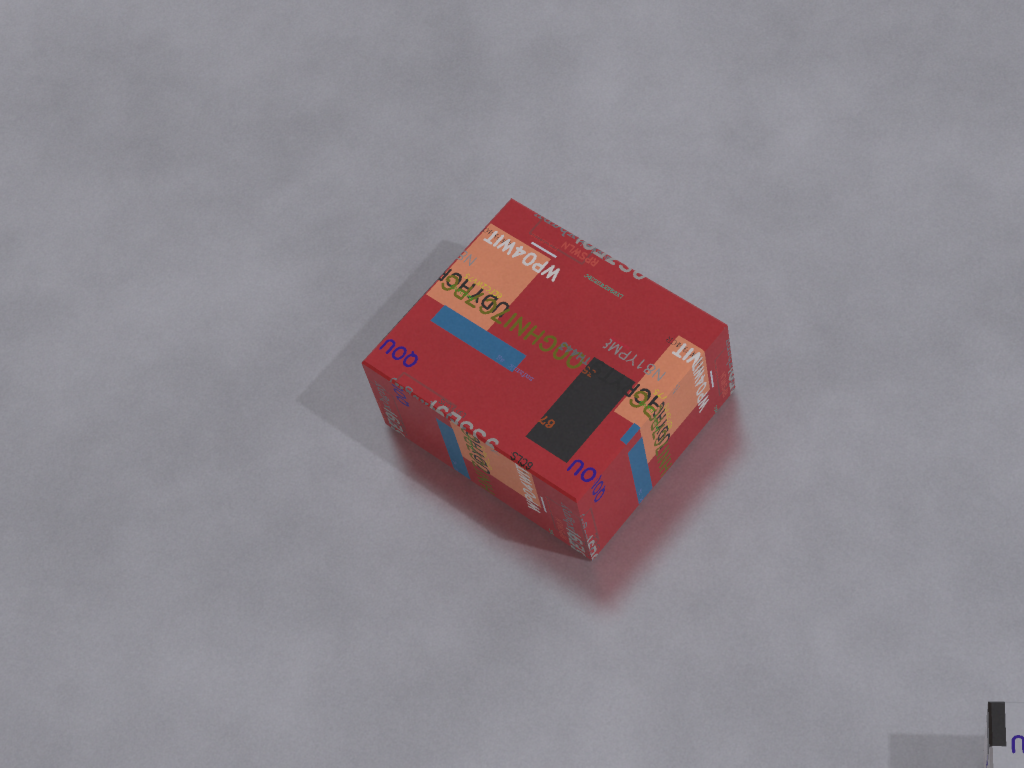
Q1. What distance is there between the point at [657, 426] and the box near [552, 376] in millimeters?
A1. About 33mm

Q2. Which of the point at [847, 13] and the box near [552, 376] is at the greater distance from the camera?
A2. The point at [847, 13]

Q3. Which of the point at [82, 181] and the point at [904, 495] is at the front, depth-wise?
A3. The point at [904, 495]

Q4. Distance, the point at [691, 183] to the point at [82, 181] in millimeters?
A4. About 205mm

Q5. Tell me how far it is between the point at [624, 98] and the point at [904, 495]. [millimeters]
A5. About 172mm

